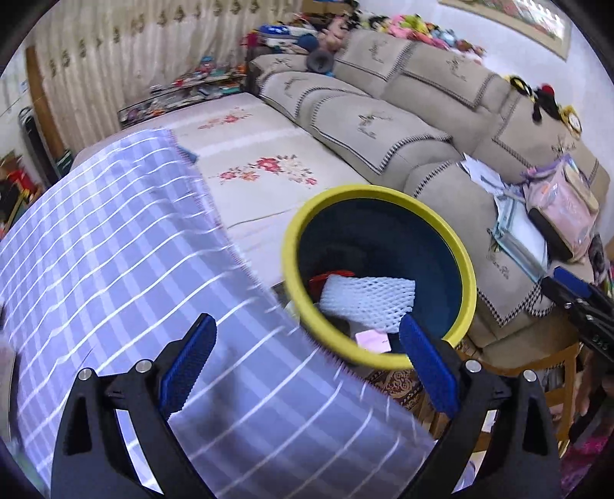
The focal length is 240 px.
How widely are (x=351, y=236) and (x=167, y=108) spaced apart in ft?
7.355

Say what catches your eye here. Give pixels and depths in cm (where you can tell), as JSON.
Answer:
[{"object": "pink slip", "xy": [372, 339], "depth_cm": 31.7}, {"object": "wooden stool", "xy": [539, 365]}, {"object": "red wrapper", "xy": [317, 285], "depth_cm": 37.8}, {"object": "white foam net", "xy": [368, 295]}, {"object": "purple checked tablecloth", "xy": [115, 249], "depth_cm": 15.9}]

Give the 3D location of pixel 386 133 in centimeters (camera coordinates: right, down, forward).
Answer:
(35.7, -52.5, 89.5)

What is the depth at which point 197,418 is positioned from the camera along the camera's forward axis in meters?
0.103

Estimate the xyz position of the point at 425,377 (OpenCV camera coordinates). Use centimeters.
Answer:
(4.9, 5.1, 7.8)

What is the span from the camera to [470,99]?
2.813ft

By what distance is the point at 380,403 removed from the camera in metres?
0.159

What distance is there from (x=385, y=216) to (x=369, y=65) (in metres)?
1.704

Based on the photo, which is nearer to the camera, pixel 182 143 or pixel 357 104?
pixel 357 104

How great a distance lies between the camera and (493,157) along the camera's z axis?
86.8 cm

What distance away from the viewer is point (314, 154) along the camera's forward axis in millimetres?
1212

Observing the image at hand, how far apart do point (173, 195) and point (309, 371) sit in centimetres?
23.1

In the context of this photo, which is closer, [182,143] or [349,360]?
[349,360]

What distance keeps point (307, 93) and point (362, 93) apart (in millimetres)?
437

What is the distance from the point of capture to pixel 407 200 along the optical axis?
0.305 m

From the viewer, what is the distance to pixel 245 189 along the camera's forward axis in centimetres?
99.9

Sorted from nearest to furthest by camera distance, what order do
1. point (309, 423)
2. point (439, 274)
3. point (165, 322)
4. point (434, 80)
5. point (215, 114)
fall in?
point (309, 423)
point (165, 322)
point (439, 274)
point (434, 80)
point (215, 114)

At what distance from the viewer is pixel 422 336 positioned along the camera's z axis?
8.6 cm
